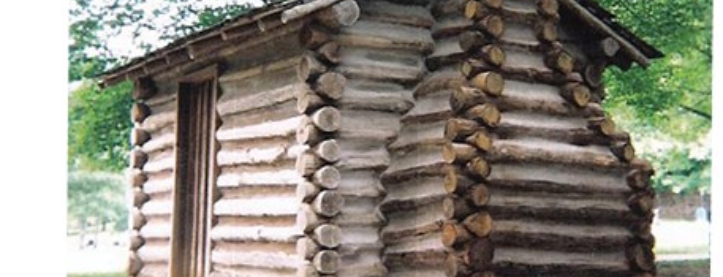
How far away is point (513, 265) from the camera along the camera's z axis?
7239 millimetres

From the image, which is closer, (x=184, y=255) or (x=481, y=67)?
(x=481, y=67)

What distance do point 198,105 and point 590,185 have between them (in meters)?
2.74

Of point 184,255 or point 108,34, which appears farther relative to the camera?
point 184,255

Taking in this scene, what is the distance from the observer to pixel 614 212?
742 centimetres

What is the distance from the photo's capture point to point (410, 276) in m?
7.39

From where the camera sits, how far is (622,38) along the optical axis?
6766 millimetres

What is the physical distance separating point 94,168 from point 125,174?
1.33 m

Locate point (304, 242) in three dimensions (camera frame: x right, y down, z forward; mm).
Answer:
(-318, 584, 7329)

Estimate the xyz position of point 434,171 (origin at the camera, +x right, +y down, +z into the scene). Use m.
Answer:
(0.41, 0.19, 7.33)

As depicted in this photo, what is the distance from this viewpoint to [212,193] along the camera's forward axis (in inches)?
331

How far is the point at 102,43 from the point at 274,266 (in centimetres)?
164

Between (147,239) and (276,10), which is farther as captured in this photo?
(147,239)

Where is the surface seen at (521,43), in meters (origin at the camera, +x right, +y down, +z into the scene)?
(0.94, -0.56, 7.65)

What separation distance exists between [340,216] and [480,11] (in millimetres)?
1422

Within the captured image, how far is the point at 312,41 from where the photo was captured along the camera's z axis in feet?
24.2

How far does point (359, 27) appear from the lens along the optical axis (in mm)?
7603

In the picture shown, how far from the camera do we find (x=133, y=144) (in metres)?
8.86

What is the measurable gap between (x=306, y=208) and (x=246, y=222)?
845 mm

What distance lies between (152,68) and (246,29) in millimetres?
1151

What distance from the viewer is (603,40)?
7.46 meters
